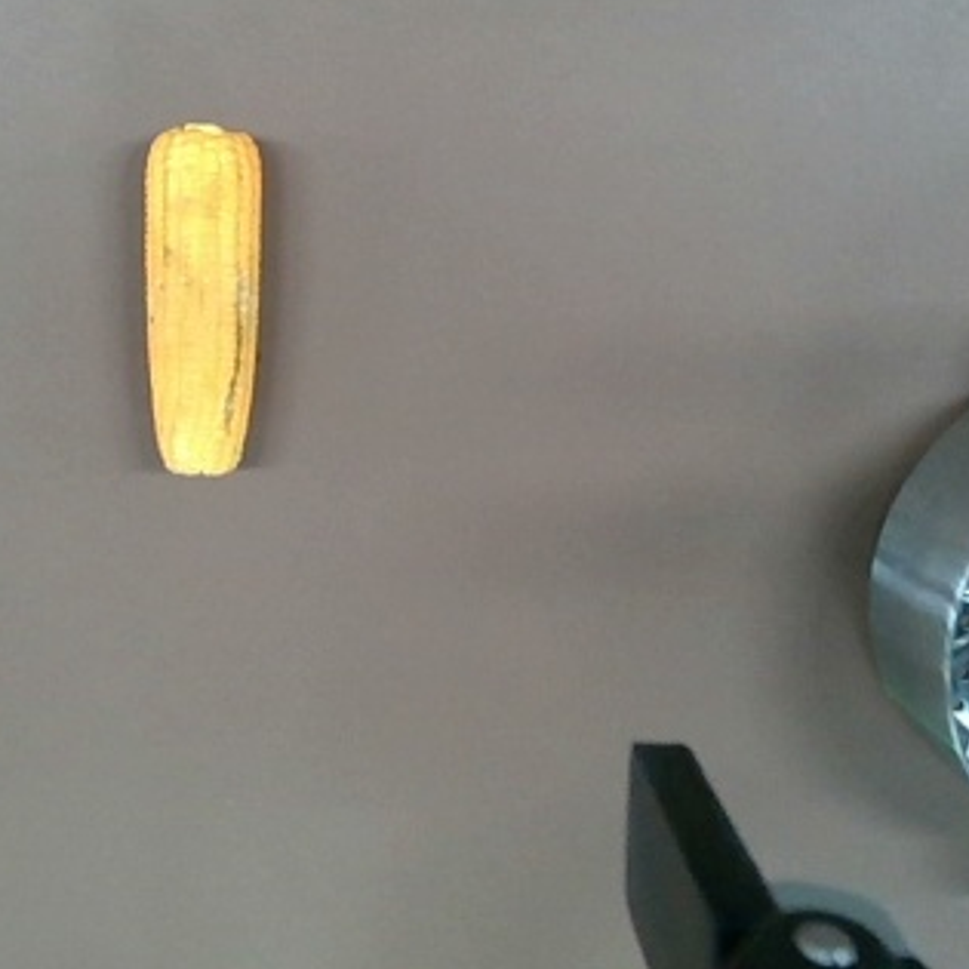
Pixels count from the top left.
Would the horizontal pixel coordinate of the centre be smaller than that of the steamer bowl at pixel (930, 582)?
yes
If this image were split down the middle into two tiles, which tile would hold the part of the steamer bowl at pixel (930, 582), left or right?
right
For the cob to be kept by the crop, which half of the frame should be trimmed off, left or right?
right
If the cob were knocked straight sideways toward the farther of the photo's left and right edges, which edge would it head for, left or right?
right
